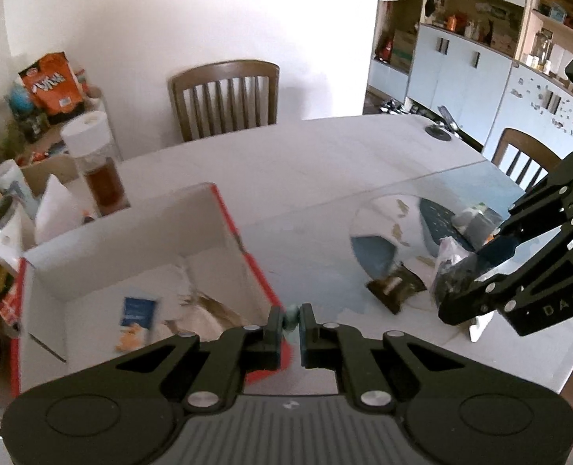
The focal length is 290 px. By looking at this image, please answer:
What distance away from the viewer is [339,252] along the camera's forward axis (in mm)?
412

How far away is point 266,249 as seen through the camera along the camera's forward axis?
16.18 inches

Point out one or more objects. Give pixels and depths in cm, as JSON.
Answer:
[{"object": "counter", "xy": [324, 165], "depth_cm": 57.2}]

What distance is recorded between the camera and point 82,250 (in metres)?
0.306

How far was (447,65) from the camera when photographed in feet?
5.786

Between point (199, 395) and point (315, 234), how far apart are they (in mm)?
382

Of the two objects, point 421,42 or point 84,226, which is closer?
point 84,226

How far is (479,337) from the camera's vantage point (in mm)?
317

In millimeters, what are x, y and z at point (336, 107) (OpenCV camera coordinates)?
(251, -642, 1400)

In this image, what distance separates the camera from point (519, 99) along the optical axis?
132.1 centimetres

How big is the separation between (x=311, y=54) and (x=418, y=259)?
1129 millimetres

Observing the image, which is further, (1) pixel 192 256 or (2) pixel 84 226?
(1) pixel 192 256

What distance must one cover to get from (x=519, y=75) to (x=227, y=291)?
6.973 feet

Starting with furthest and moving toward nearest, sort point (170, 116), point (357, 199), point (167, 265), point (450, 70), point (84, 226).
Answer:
point (450, 70)
point (170, 116)
point (357, 199)
point (167, 265)
point (84, 226)

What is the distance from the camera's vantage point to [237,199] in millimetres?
485

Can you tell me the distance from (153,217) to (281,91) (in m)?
1.093

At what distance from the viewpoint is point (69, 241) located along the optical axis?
288 millimetres

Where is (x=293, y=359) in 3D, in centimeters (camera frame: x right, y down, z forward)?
(0.7, 14.0, 30.4)
